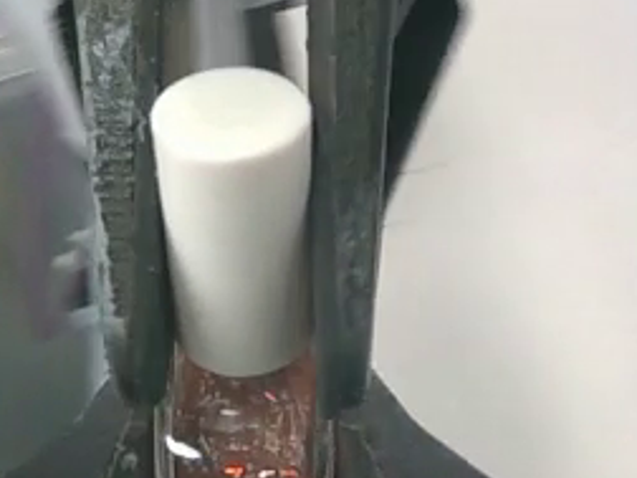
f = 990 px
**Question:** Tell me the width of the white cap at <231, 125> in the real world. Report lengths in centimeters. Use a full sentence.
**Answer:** The true width of the white cap at <231, 125> is 1.4 cm.

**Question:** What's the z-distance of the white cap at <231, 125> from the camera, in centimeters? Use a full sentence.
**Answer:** The white cap at <231, 125> sits 9.4 cm from the camera.

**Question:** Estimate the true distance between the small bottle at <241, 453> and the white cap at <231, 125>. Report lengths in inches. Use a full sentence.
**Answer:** A string stretched from the small bottle at <241, 453> to the white cap at <231, 125> would measure 1.4 in.

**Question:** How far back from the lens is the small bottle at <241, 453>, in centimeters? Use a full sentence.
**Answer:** The camera is separated from the small bottle at <241, 453> by 10.7 cm.

